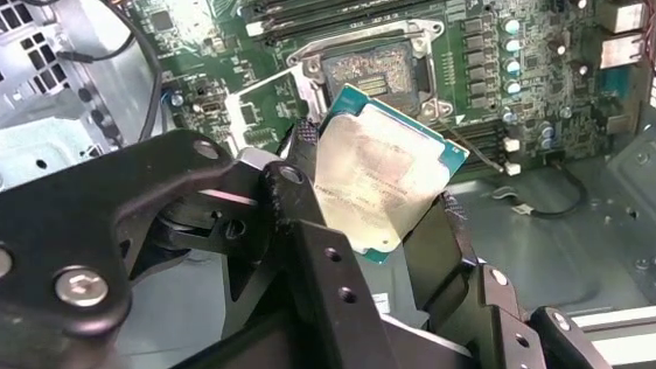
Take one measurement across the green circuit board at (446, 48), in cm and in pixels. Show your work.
Real size ≈ 27.8 cm
Edges: (158, 48), (606, 48)
Size in the image = 606 - 158 = 448 px
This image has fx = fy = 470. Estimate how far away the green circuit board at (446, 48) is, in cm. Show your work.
Distance = focal length * real size / size in the image = 470 * 27.8 / 448 = 29.2 cm
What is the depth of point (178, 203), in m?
0.098
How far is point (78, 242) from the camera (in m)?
0.066
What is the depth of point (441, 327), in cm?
11.7
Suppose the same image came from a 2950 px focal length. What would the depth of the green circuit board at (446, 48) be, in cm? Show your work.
Distance = focal length * real size / size in the image = 2950 * 27.8 / 448 = 183.1 cm
